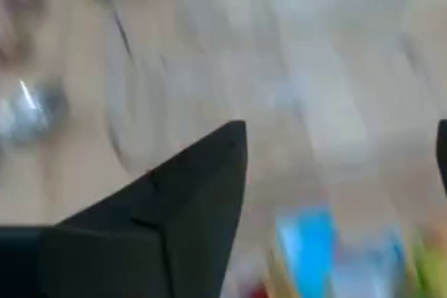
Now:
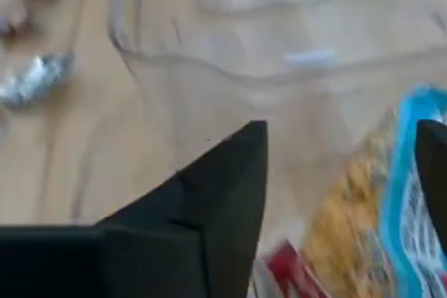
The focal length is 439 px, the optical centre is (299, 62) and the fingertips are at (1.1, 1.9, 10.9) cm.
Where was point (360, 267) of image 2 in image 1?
out of view
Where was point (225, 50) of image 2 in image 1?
[209, 83]
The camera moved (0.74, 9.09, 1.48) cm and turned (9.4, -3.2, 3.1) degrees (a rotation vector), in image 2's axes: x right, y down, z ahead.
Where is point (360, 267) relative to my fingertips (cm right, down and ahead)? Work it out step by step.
Same point in image 1: out of view, so can't triangulate
Depth by eye ≈ 12.6 cm
Right of the camera = (x − centre x) × depth / focal length = (360 − 299) × 12.6 / 439 = 1.8 cm
Down from the camera = (y − centre y) × depth / focal length = (267 − 62) × 12.6 / 439 = 5.9 cm
Offset = (right, down, depth) − fingertips = (1.8, 5.9, 12.6) − (1.1, 1.9, 10.9) = (0.7, 4.0, 1.7) cm
If I closed now, would that point be between the fingertips? no
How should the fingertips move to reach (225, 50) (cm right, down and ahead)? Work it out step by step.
Same point in image 1: (209, 83)
Lens distortion: small
Without the rotation = (209, 83) rotated by (-9.4, 3.2, -3.1) degrees = (236, 160)
Disparity in y = 160 − 50 = 110 px
Pixels from centre = 160 − 62 = 98 px
Depth = (focal length × move down − pixels from centre × move ahead) / disparity = (439 × 9.09 − 98 × 1.48) / 110 = (3990.51 − 145.04) / 110 = 3845.47 / 110 = 35.0 cm
Right of the camera = (x − centre x) × depth / focal length = (225 − 299) × 35.0 / 439 = -5.9 cm
Down from the camera = (y − centre y) × depth / focal length = (50 − 62) × 35.0 / 439 = -1.0 cm
Offset = (right, down, depth) − fingertips = (-5.9, -1.0, 35.0) − (1.1, 1.9, 10.9) = (-7.0, -2.9, 24.1) cm
If I closed now, would that point be between the fingertips? no
